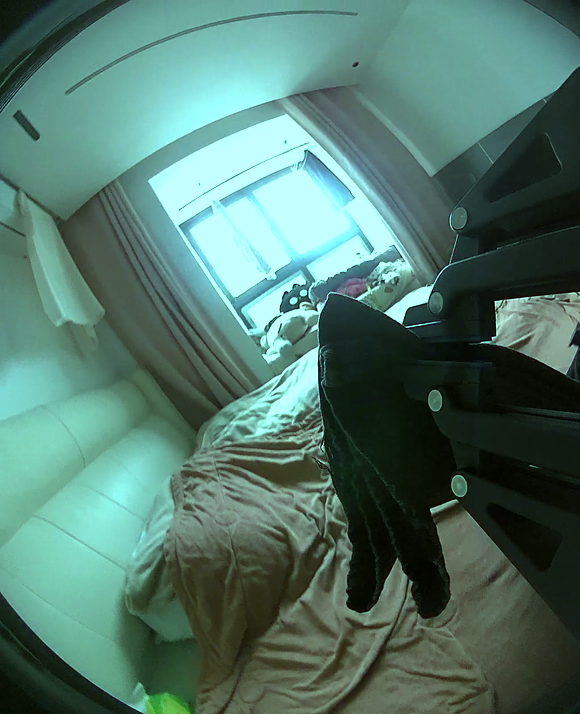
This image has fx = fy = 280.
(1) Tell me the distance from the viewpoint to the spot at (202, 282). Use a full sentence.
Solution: Measured from the camera, the spot at (202, 282) is 151.2 centimeters away.
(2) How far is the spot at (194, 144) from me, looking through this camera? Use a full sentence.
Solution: From the viewpoint of this photo, the spot at (194, 144) is 130.8 centimeters away.
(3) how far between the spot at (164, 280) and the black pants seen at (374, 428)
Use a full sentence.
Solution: Between the spot at (164, 280) and the black pants seen at (374, 428), the distance is 161.8 centimeters.
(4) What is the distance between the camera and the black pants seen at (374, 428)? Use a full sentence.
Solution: In this image, the depth of the black pants seen at (374, 428) is roughly 10.3 centimeters.
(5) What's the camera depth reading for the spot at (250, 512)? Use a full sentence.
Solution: The z-distance from the camera to the spot at (250, 512) is 48.9 centimeters.
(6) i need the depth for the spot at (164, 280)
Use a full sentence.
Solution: The depth at the spot at (164, 280) is 139.3 centimeters.
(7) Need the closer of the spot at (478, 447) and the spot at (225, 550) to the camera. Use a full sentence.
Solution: In the comparison between the spot at (478, 447) and the spot at (225, 550), the closer to the camera is the spot at (478, 447).
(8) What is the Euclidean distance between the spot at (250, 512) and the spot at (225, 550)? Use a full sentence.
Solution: Between the spot at (250, 512) and the spot at (225, 550), the distance is 11.3 centimeters.
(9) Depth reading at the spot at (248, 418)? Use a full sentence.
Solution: The spot at (248, 418) appears at a camera distance of 105.4 centimeters.
